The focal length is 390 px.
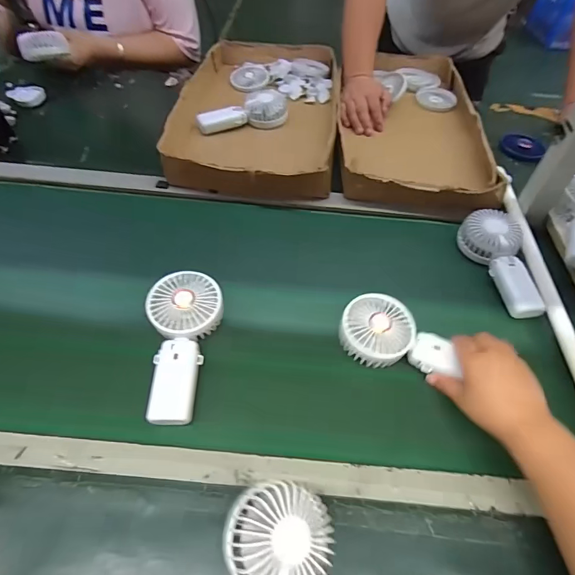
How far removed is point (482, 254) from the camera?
57.8 centimetres

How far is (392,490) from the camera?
15.06 inches

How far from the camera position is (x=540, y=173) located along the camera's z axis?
57.9 cm

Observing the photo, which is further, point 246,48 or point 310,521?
point 246,48

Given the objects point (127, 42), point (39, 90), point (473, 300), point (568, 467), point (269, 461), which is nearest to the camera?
point (568, 467)

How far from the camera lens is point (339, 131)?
0.701m

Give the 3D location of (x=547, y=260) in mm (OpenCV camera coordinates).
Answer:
(379, -40, 556)

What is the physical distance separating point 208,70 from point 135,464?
0.843 meters

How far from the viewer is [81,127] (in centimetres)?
82.6

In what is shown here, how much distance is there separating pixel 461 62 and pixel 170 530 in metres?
1.335

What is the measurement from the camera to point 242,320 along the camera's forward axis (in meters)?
0.548

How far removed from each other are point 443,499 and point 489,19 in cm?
107.3

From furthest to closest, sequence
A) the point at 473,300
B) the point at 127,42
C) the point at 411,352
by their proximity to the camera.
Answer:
1. the point at 127,42
2. the point at 473,300
3. the point at 411,352

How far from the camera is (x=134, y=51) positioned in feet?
3.043

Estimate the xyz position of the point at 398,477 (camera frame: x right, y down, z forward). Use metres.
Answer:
(0.113, 0.194, 0.390)

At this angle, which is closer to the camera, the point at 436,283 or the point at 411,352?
the point at 411,352

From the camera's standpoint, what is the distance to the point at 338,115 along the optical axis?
0.754 m

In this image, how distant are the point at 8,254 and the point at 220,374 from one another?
1.217 m

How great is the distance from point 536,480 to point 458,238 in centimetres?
37.1

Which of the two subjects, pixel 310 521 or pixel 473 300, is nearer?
pixel 310 521

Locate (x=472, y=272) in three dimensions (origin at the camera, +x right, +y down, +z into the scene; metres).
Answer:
(0.277, -0.022, 0.572)

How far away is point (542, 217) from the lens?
2.009ft

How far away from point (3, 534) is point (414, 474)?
1.309 ft
